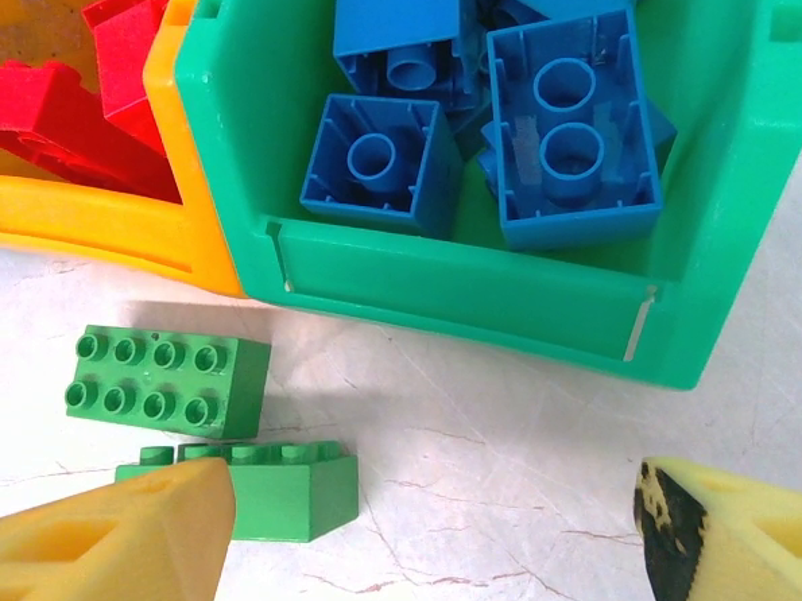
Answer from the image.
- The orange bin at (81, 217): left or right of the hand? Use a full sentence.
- Compared with the jaws, the orange bin at (81, 217) is off to the left.
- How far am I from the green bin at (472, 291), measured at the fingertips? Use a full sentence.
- Measured from the fingertips, the green bin at (472, 291) is 48 mm away.
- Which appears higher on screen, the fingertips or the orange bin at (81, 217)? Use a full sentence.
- The orange bin at (81, 217) is higher in the image.
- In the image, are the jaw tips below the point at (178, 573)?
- No.
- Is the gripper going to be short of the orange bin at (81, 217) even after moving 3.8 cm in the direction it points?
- yes
